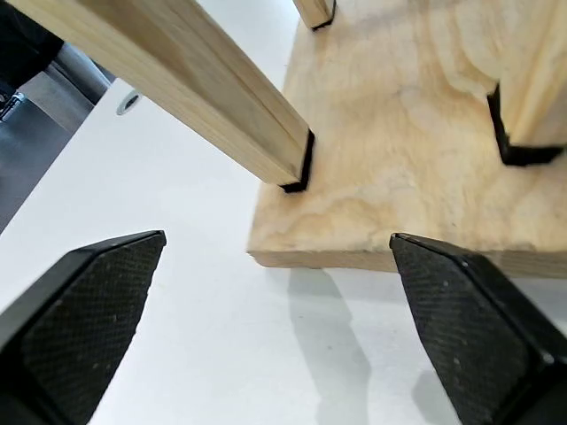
depth of the point at (362, 362) Answer: I'd say 11cm.
depth of the point at (553, 74) Answer: I'd say 7cm.
depth of the point at (472, 172) Answer: I'd say 10cm.
